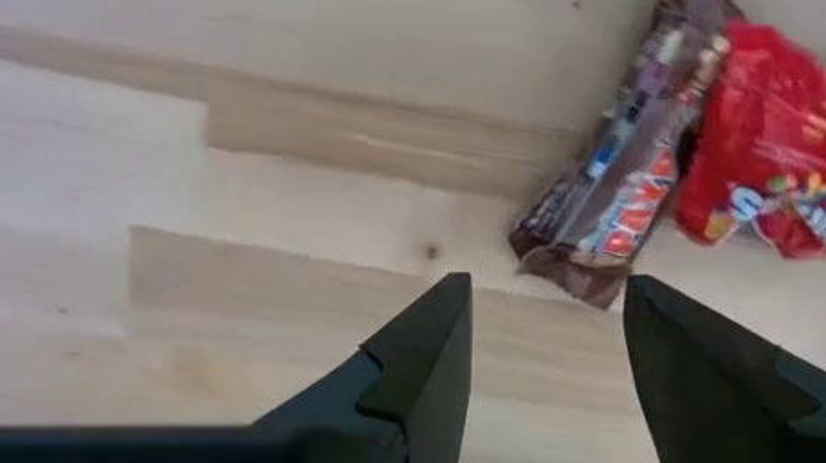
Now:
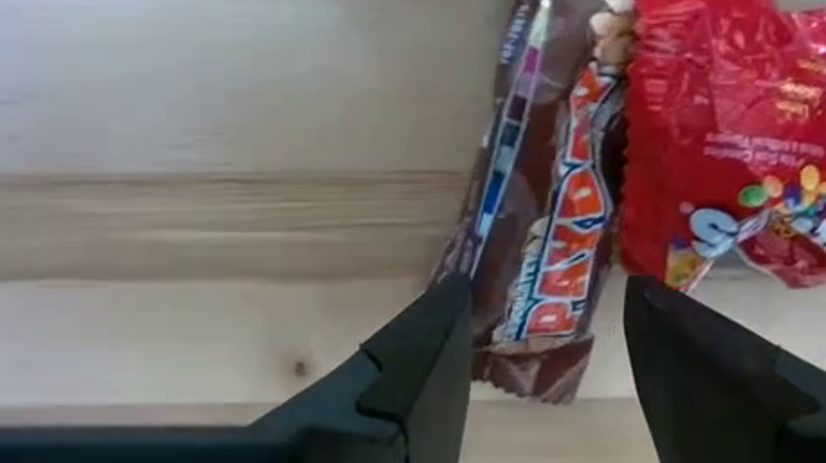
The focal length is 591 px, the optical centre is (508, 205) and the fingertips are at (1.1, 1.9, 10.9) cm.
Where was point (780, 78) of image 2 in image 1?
[808, 112]
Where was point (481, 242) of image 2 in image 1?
[593, 180]
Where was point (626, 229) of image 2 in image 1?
[685, 193]
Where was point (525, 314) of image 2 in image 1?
[604, 234]
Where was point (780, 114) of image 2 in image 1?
[804, 135]
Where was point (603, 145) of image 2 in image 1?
[682, 135]
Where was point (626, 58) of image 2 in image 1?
[714, 81]
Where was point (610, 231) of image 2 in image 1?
[672, 192]
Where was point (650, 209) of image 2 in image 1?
[706, 182]
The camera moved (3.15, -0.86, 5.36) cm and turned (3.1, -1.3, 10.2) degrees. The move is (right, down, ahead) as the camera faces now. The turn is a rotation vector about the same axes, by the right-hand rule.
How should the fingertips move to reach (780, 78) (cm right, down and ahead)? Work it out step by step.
Match in image 1: (808, 112)
Lens distortion: small
Corrected for the turn = (808, 112) rotated by (-3.1, 1.3, -10.2) degrees = (804, 91)
Shift in x = 804 − 780 = 24 px
Pixels from centre = 804 − 508 = 296 px
Depth = (focal length × move right − pixels from centre × move ahead) ÷ shift = (591 × 3.15 − 296 × 5.36) ÷ 24 = (1861.65 − 1586.56) ÷ 24 = 275.09 ÷ 24 = 11.5 cm
Right of the camera = (x − centre x) × depth ÷ focal length = (780 − 508) × 11.5 ÷ 591 = 5.3 cm
Down from the camera = (y − centre y) × depth ÷ focal length = (78 − 205) × 11.5 ÷ 591 = -2.5 cm
From the fingertips = (right, down, depth) − fingertips = (5.3, -2.5, 11.5) − (1.1, 1.9, 10.9) = (4.2, -4.4, 0.6) cm
Is that point where the fingertips would close? no
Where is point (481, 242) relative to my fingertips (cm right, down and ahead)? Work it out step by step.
Match in image 1: (593, 180)
Lens distortion: small
Corrected for the turn = (593, 180) rotated by (-3.1, 1.3, -10.2) degrees = (604, 196)
Shift in x = 604 − 481 = 123 px
Pixels from centre = 604 − 508 = 96 px
Depth = (focal length × move right − pixels from centre × move ahead) ÷ shift = (591 × 3.15 − 96 × 5.36) ÷ 123 = (1861.65 − 514.56) ÷ 123 = 1347.09 ÷ 123 = 11.0 cm
Right of the camera = (x − centre x) × depth ÷ focal length = (481 − 508) × 11.0 ÷ 591 = -0.5 cm
Down from the camera = (y − centre y) × depth ÷ focal length = (242 − 205) × 11.0 ÷ 591 = 0.7 cm
From the fingertips = (right, down, depth) − fingertips = (-0.5, 0.7, 11.0) − (1.1, 1.9, 10.9) = (-1.6, -1.2, 0.1) cm
Is that point where the fingertips would close? maybe
